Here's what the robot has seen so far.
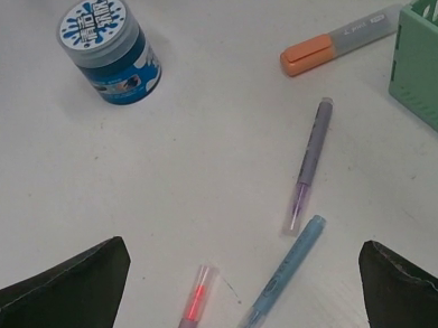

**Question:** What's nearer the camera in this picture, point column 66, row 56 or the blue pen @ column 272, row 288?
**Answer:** The blue pen @ column 272, row 288

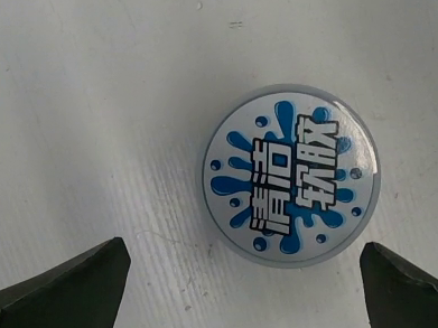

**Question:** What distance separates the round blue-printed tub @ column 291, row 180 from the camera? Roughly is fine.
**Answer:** Around 6 inches

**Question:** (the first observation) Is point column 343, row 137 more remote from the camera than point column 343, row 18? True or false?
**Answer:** False

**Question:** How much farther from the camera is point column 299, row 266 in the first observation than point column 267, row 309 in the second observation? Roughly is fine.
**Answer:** 3 inches

